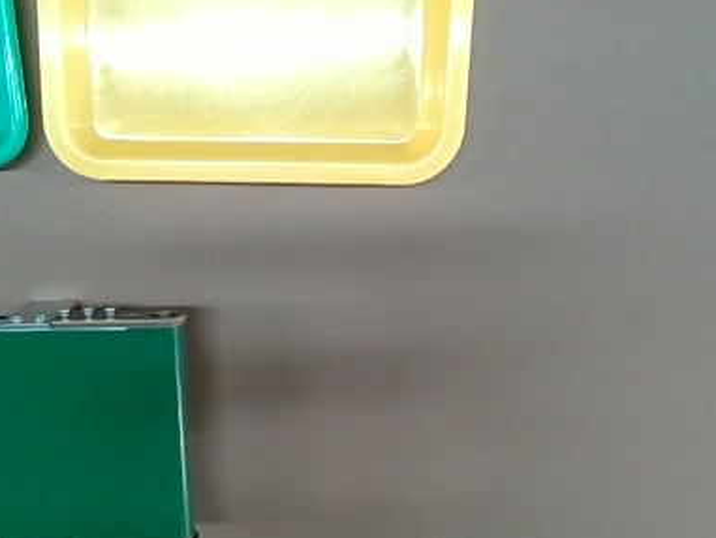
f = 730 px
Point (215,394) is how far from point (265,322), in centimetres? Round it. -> 6 centimetres
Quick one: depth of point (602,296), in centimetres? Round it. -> 52 centimetres
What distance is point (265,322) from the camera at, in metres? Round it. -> 0.51 metres
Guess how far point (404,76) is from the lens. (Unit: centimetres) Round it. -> 48 centimetres
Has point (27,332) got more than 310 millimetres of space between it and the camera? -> Yep
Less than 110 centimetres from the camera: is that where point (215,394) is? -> Yep
